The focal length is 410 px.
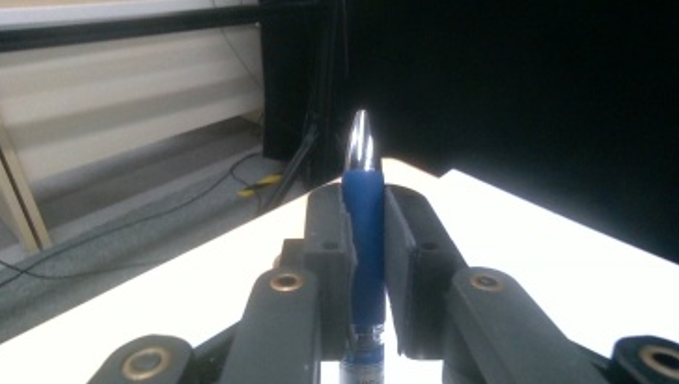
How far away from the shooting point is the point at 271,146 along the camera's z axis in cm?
180.9

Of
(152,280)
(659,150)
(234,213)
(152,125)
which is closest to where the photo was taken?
(152,280)

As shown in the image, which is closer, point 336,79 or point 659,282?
point 659,282

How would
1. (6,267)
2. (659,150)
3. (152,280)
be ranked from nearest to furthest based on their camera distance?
(152,280)
(659,150)
(6,267)

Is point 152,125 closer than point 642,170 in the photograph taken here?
No

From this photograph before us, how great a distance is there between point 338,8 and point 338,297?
128.3cm

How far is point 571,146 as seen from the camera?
2.881 feet

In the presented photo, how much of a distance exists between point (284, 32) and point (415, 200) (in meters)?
1.511

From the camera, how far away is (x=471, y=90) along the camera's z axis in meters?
1.018

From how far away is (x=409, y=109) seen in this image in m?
1.195

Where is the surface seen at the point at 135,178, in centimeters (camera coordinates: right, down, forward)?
(-86.9, -5.9, 168.5)

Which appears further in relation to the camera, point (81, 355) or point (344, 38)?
point (344, 38)

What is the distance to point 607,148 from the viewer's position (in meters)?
0.828

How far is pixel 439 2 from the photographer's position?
3.328ft

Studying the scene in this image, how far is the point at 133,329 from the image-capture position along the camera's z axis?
12.10 inches

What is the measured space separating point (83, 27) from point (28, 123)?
0.545m

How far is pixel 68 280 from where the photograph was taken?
118.8 centimetres

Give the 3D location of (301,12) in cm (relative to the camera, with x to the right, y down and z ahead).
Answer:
(-11.4, -53.0, 118.7)

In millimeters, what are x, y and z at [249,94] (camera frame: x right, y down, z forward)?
(-399, -430, 1768)

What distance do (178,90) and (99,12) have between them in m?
0.377

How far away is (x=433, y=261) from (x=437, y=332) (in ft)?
0.049

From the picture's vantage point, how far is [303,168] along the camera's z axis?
5.292 feet

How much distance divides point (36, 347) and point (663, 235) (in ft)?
3.278
